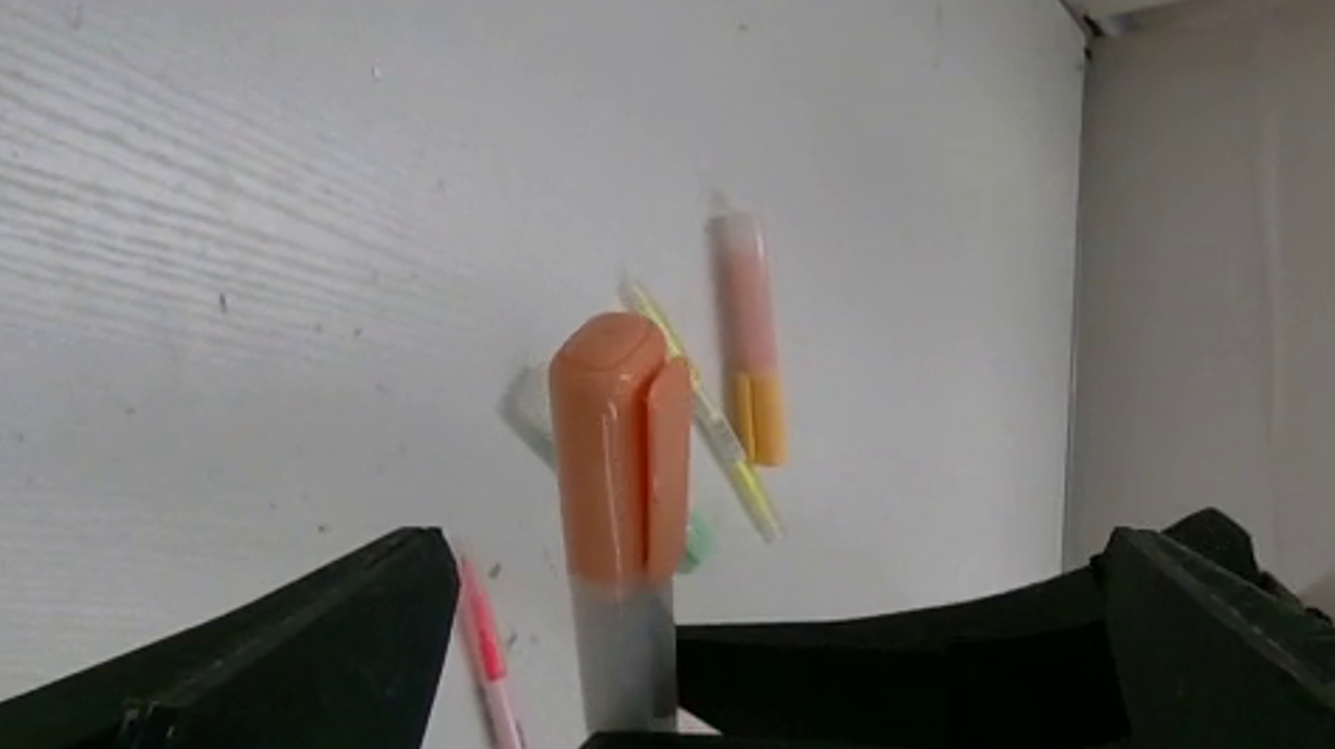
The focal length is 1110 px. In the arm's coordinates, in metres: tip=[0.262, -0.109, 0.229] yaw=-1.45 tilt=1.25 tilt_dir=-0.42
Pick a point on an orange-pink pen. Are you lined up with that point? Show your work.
Orange-pink pen: at (621, 398)
Spot straight below the gripper: (561, 544)
Offset right in the image ≈ -0.003 m
Offset up in the image ≈ 0.022 m
Image right, in the arm's axes = (cos(yaw), sin(yaw)) = (cos(-1.45), sin(-1.45)) = (0.121, -0.993)
Image up, in the arm's axes = (-sin(yaw), cos(yaw)) = (0.993, 0.121)
Move = offset right * image right + offset up * image up = -0.003 * (0.121, -0.993) + 0.022 * (0.993, 0.121) = (0.021, 0.006) m
Goal = tip + move = (0.262, -0.109) + (0.021, 0.006) = (0.283, -0.103) m
Distance to move = sqrt(0.021^2 + 0.006^2) = 0.022 m
Lined up (within 0.02 m)? 0.022 >= 0.02, so no
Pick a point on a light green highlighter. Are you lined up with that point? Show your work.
Light green highlighter: at (525, 406)
Spot straight below the gripper: (561, 544)
Offset right in the image ≈ 0.157 m (as if seen from straight overhead; perspective puts the point's pixel left of the landing spot)
Offset up in the image ≈ 0.041 m
Image right, in the arm's axes = (cos(yaw), sin(yaw)) = (cos(-1.45), sin(-1.45)) = (0.121, -0.993)
Image up, in the arm's axes = (-sin(yaw), cos(yaw)) = (0.993, 0.121)
Move = offset right * image right + offset up * image up = 0.157 * (0.121, -0.993) + 0.041 * (0.993, 0.121) = (0.060, -0.151) m
Goal = tip + move = (0.262, -0.109) + (0.060, -0.151) = (0.322, -0.260) m
Distance to move = sqrt(0.060^2 + (-0.151)^2) = 0.162 m
Lined up (within 0.02 m)? 0.162 >= 0.02, so no
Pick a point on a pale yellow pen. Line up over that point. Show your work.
Pale yellow pen: at (770, 525)
Spot straight below the gripper: (561, 544)
Offset right in the image ≈ 0.312 m
Offset up in the image ≈ -0.007 m
Image right, in the arm's axes = (cos(yaw), sin(yaw)) = (cos(-1.45), sin(-1.45)) = (0.121, -0.993)
Image up, in the arm's axes = (-sin(yaw), cos(yaw)) = (0.993, 0.121)
Move = offset right * image right + offset up * image up = 0.312 * (0.121, -0.993) + (-0.007) * (0.993, 0.121) = (0.031, -0.311) m
Goal = tip + move = (0.262, -0.109) + (0.031, -0.311) = (0.293, -0.420) m
Distance to move = sqrt(0.031^2 + (-0.311)^2) = 0.313 m
Lined up already (within 0.02 m)? 0.313 >= 0.02, so no
